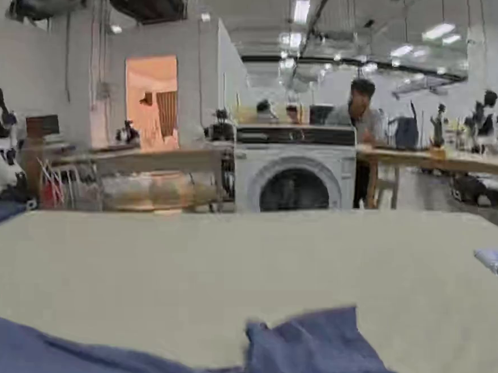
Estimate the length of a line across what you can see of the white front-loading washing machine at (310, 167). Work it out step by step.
True span ≈ 57.8 cm
Opposite edges: (235, 167), (355, 167)
Span in pixels = 355 − 235 = 120 px
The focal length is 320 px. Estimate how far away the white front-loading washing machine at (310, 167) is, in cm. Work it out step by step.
Distance = focal length × true span ÷ span in pixels = 320 × 57.8 ÷ 120 = 154.1 cm
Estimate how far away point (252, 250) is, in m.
0.73
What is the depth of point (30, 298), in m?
0.49
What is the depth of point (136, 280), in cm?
58.6
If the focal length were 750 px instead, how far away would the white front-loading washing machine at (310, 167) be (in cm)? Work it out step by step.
Distance = focal length × true span ÷ span in pixels = 750 × 57.8 ÷ 120 = 361.2 cm
